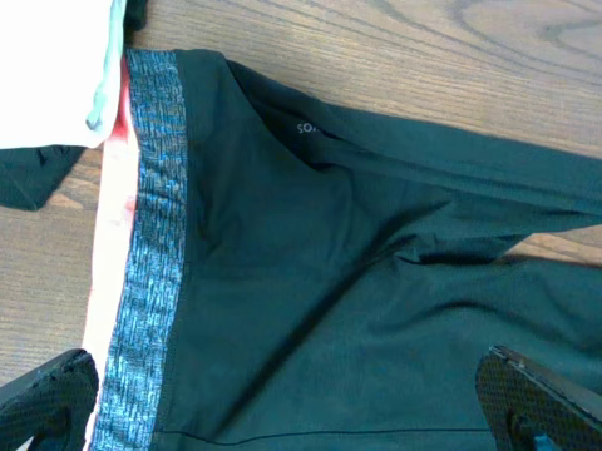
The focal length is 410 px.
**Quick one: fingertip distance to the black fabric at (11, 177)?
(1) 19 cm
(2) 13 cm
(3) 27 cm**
3

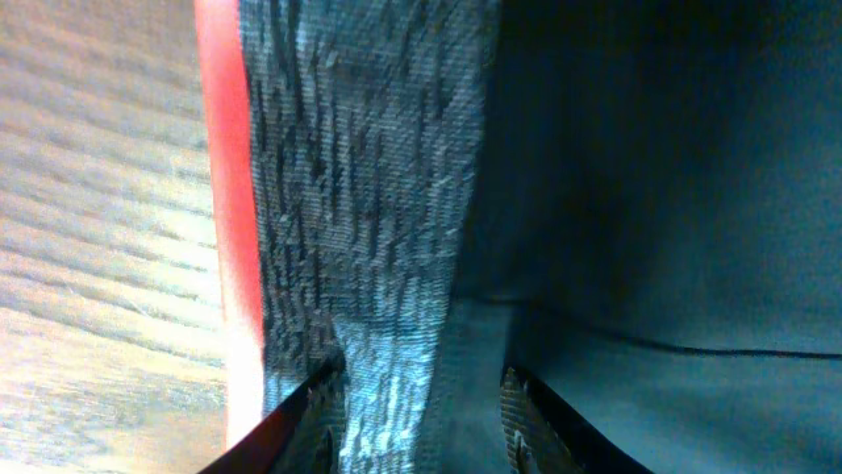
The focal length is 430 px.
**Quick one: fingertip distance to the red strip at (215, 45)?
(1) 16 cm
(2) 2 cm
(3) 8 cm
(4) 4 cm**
3

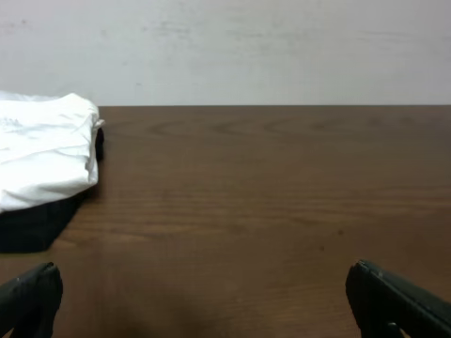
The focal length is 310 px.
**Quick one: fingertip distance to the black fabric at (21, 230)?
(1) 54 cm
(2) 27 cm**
2

